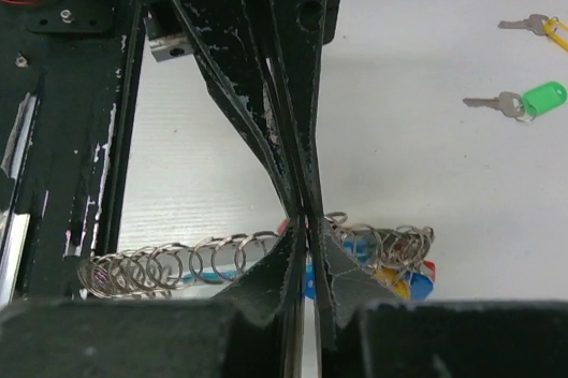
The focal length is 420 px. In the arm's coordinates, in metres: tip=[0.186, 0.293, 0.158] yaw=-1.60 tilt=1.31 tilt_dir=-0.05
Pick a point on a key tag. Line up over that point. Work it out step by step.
Key tag: pixel (556, 30)
Going straight down, the gripper lands at: (309, 224)
Offset right in the picture ≈ 0.247 m
Offset up in the picture ≈ 0.242 m
Picture right, in the arm's axes = (cos(yaw), sin(yaw)) = (cos(-1.60), sin(-1.60)) = (-0.029, -1.000)
Picture up, in the arm's axes = (-sin(yaw), cos(yaw)) = (1.000, -0.029)
Move = offset right × picture right + offset up × picture up = 0.247 × (-0.029, -1.000) + 0.242 × (1.000, -0.029) = (0.235, -0.254) m
Goal = tip + move = (0.186, 0.293) + (0.235, -0.254) = (0.421, 0.039) m
Length of the move = √(0.235² + (-0.254)²) = 0.346 m
Lined up to begin with (within 0.02 m)? 0.346 ≥ 0.02, so no
